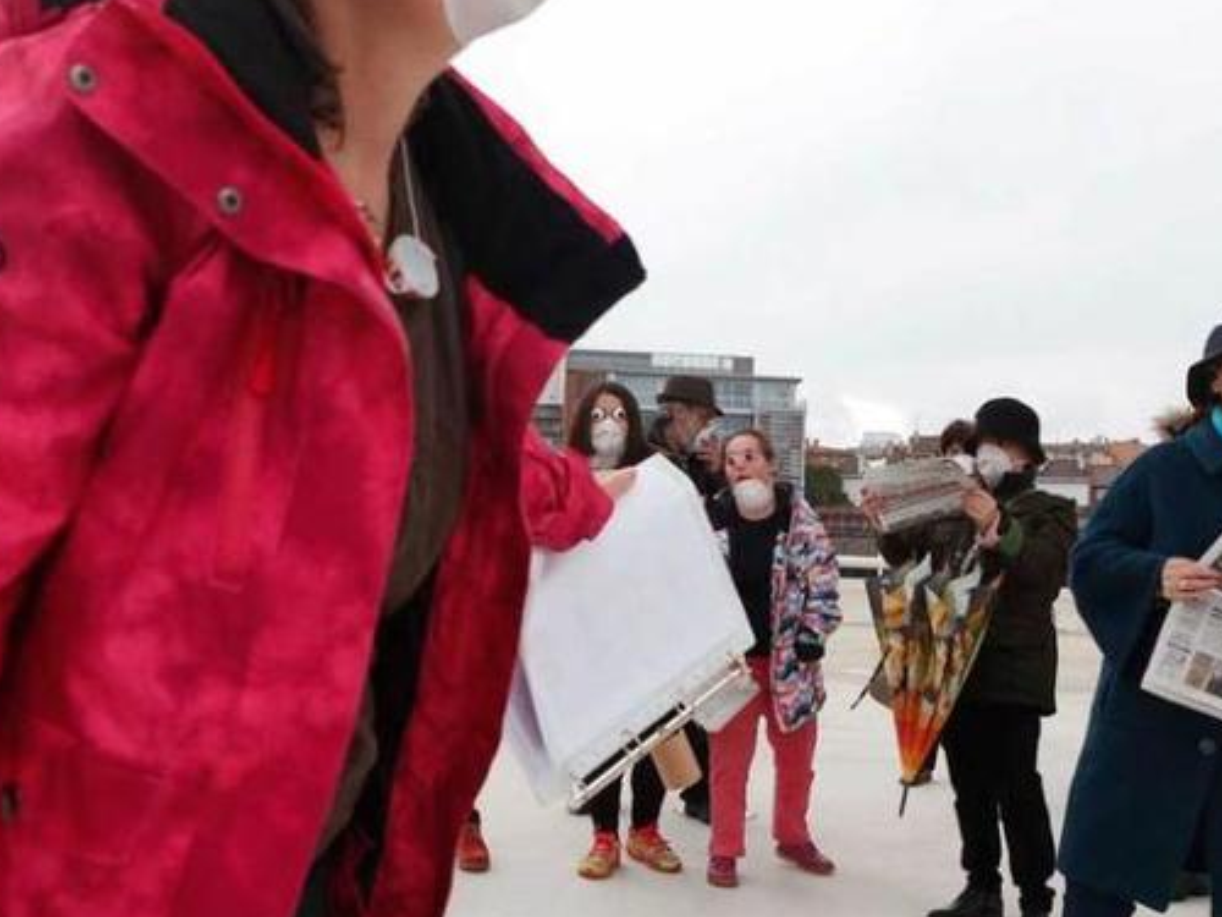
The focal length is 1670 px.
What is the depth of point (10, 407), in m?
1.508
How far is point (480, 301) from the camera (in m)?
2.015
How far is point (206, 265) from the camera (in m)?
1.591
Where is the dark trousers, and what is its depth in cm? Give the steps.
Pixel: (1000, 798)
Edge pixels: (981, 705), (1025, 910)
Size in pixels = sqrt((1025 - 981)^2 + (910 - 705)^2) = 210 px
Actual size ≈ 60.2 cm
Distance = focal length * actual size / size in pixels = 1670 * 60.2 / 210 = 478.7 cm
